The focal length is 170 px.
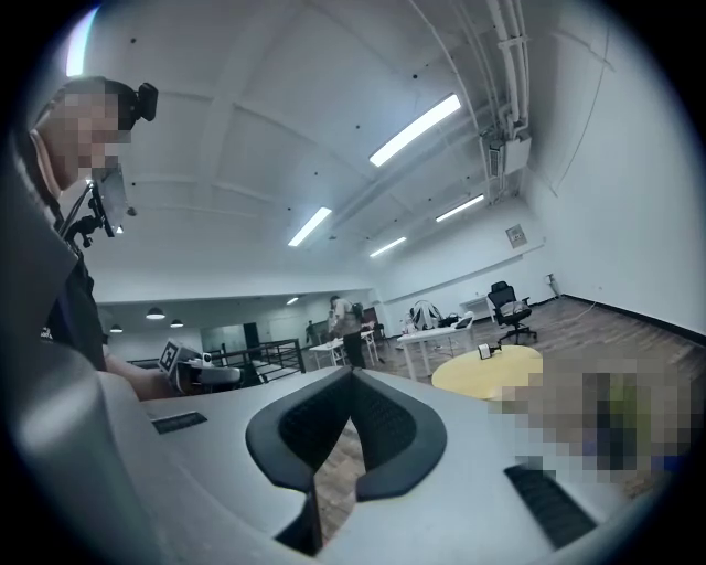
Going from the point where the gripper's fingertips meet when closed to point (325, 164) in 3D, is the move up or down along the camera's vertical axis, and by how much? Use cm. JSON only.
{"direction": "up", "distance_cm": 215.6}

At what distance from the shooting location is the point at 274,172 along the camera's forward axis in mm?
2531

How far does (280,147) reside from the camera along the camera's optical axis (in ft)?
6.948

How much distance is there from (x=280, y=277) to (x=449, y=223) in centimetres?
554.1

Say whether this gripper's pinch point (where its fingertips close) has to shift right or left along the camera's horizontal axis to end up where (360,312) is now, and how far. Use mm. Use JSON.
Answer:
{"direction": "right", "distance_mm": 191}

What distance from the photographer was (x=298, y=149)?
2236mm

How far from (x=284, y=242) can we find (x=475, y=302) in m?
6.072

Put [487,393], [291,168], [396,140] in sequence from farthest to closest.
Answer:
[291,168] → [396,140] → [487,393]

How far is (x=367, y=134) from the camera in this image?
7.092 ft

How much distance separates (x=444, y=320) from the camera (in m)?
1.943

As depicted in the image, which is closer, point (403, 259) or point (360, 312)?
point (360, 312)

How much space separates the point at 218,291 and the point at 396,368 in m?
4.302

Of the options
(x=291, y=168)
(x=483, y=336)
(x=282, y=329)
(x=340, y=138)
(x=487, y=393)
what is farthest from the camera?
(x=282, y=329)

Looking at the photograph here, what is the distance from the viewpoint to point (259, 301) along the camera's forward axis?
748.5 cm

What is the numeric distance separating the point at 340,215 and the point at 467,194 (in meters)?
3.246

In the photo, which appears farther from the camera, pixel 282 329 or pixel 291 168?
pixel 282 329

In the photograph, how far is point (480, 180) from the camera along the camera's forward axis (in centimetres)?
306.4

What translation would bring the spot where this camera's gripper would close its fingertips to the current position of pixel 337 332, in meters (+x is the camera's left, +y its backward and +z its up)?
(0.239, -2.885, -0.912)

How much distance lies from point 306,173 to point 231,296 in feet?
10.391

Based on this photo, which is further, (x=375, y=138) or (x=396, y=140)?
(x=375, y=138)

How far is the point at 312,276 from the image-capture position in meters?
5.061

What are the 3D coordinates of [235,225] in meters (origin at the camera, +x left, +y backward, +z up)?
(2.804, -3.483, 1.347)

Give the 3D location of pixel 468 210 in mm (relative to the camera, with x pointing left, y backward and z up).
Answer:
(-3565, -4179, 2131)

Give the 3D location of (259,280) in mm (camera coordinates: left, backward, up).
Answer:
(2332, -3974, -4)

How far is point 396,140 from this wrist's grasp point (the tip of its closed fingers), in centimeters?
227.3

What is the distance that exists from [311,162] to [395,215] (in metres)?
2.746

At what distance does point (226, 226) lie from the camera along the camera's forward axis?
343.6 centimetres
